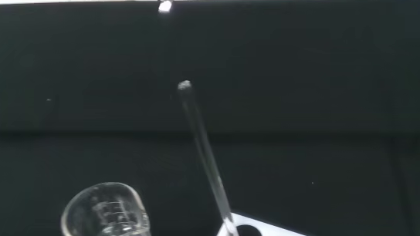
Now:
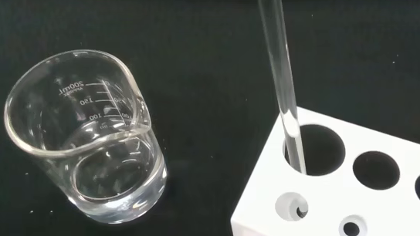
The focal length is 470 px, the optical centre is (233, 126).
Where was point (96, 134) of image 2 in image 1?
[112, 235]
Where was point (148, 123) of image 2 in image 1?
[147, 226]
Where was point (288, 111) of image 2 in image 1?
[226, 218]
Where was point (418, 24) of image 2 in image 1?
[331, 158]
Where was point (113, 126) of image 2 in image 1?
[124, 229]
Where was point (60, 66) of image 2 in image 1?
[96, 191]
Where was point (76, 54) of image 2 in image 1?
[106, 185]
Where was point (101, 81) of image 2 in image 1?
[118, 200]
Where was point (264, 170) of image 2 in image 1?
out of view
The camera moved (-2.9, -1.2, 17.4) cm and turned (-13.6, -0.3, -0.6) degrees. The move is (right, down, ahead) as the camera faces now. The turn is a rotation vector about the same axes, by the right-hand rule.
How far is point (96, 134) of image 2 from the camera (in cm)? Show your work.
Same point in image 1: (112, 235)
Lens distortion: small
Corrected for the turn = (112, 235) rotated by (13.6, 0.3, 0.6) degrees = (117, 120)
Shift in x = 117 − 96 = 21 px
Pixels from centre = 117 − 233 = -116 px
Depth = (focal length × move right − pixels from centre × move ahead) ÷ shift = (470 × (-2.9) − (-116) × 17.4) ÷ 21 = (-1363 − (-2018.4)) ÷ 21 = 655.4 ÷ 21 = 31.2 cm
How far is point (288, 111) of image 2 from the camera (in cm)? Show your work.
Same point in image 1: (226, 218)
Lens distortion: small
Corrected for the turn = (226, 218) rotated by (13.6, 0.3, 0.6) degrees = (228, 105)
Shift in x = 228 − 288 = -60 px
Pixels from centre = 228 − 233 = -5 px
Depth = (focal length × move right − pixels from centre × move ahead) ÷ shift = (470 × (-2.9) − (-5) × 17.4) ÷ (-60) = (-1363 − (-87)) ÷ (-60) = -1276 ÷ (-60) = 21.3 cm
